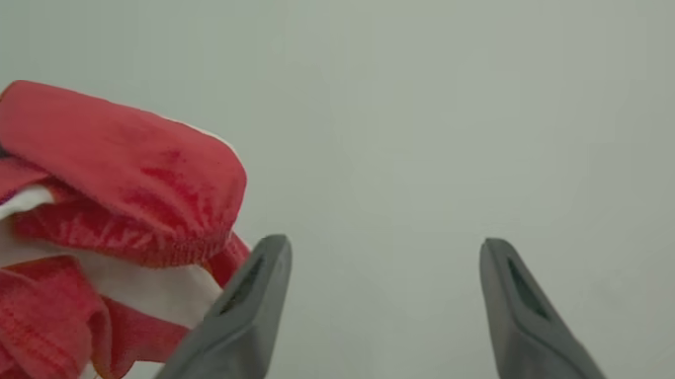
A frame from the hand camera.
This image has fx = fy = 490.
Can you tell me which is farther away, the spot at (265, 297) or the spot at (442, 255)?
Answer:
The spot at (442, 255)
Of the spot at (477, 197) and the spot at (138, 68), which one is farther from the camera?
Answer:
The spot at (138, 68)
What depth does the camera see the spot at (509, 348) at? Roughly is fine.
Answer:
8 cm
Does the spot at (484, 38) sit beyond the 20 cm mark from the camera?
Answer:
Yes
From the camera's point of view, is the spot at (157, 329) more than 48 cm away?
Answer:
No
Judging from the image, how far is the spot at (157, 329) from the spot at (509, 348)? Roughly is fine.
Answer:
17 cm
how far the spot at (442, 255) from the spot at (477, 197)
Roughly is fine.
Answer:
8 cm
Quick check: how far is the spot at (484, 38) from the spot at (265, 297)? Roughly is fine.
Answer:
51 cm
